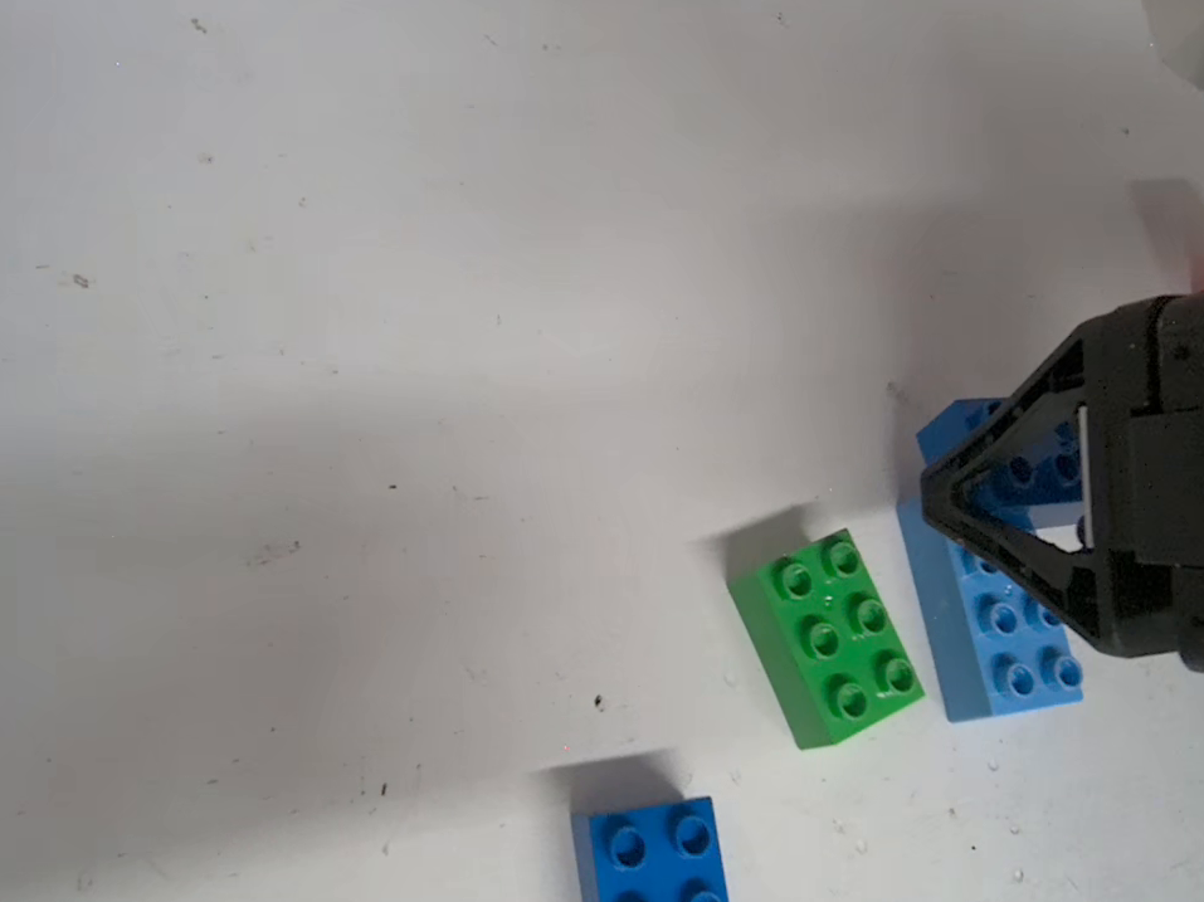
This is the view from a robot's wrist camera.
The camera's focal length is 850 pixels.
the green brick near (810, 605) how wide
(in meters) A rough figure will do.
Approximately 0.04 m

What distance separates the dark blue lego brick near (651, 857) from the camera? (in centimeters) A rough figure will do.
Approximately 20 cm

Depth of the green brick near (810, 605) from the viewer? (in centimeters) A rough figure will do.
Approximately 23 cm

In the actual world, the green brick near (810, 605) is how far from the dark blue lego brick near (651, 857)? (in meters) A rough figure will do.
Approximately 0.08 m

